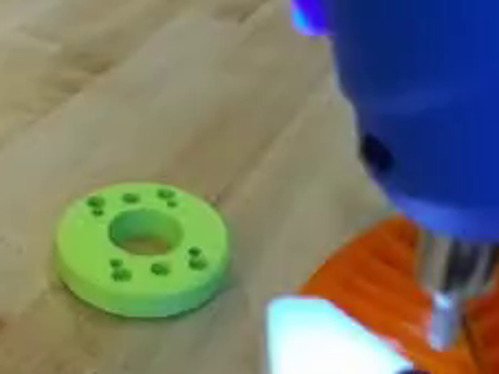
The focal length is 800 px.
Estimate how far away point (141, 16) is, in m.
0.65
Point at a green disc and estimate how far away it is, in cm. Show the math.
Pixel: (141, 234)
Endpoints: (56, 250), (227, 250)
Size in pixels = 227 - 56 = 171 px
Real size ≈ 8.5 cm
Depth = focal length × real size / size in pixels = 800 × 8.5 / 171 = 39.8 cm
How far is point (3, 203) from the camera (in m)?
0.45
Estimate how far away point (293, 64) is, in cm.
61.9
